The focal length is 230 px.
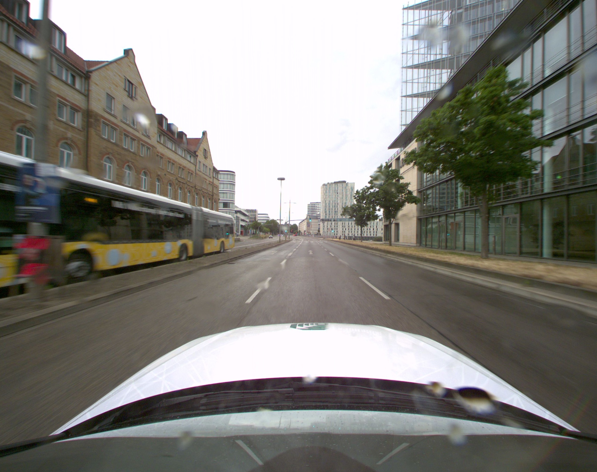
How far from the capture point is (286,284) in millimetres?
7395

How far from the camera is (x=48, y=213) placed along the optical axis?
4.96 metres

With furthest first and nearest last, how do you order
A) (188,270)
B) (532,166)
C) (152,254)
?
(532,166), (152,254), (188,270)

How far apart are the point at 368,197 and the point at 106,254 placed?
25.4 m

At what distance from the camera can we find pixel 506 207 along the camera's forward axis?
59.9 ft

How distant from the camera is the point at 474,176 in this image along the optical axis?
12308mm

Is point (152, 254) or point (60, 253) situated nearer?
point (60, 253)

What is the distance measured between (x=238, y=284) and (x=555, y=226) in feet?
74.9

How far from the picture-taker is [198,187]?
4455 cm

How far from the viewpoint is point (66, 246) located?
5.19 m

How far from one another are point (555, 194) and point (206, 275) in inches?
792

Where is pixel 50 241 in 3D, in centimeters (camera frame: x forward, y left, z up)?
(495, 504, -11)

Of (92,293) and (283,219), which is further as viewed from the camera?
(283,219)

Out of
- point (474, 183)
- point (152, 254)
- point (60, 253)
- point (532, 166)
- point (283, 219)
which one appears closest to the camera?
point (60, 253)

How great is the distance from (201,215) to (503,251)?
22.6 metres

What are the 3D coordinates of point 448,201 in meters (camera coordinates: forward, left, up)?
(25.63, -16.79, 3.78)

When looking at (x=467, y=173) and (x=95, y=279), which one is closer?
(x=95, y=279)

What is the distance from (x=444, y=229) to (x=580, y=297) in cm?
2619

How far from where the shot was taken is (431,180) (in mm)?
28301

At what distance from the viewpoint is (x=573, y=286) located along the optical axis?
4.84 m

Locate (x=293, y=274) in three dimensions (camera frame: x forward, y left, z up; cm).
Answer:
(943, 21, -150)

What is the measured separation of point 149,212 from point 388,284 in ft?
33.1

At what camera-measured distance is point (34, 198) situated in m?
4.92
